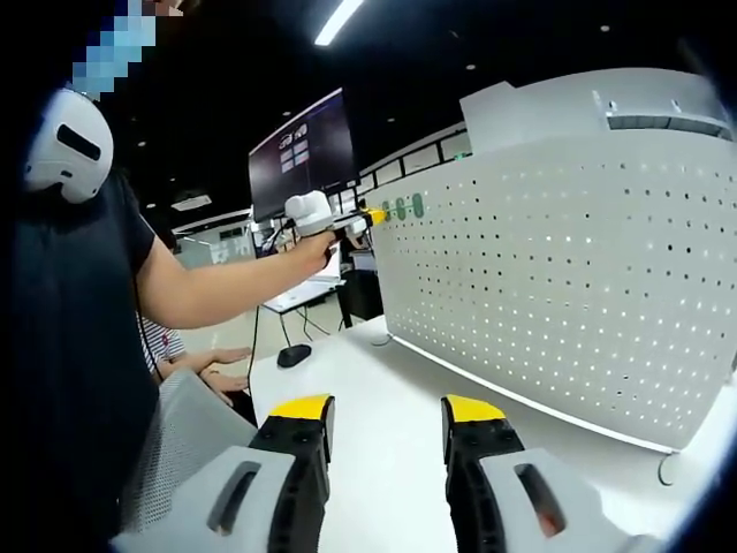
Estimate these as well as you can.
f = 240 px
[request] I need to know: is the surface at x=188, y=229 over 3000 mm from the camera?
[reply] Yes.
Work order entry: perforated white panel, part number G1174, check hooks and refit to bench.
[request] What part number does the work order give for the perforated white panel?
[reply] G1174
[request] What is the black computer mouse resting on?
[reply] The black computer mouse is on the white table.
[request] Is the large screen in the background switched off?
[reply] No, the large screen is lit and showing something.
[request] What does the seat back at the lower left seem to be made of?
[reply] Grey mesh
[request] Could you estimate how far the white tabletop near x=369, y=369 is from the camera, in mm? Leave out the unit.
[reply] 507
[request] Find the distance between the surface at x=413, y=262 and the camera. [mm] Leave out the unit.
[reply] 470
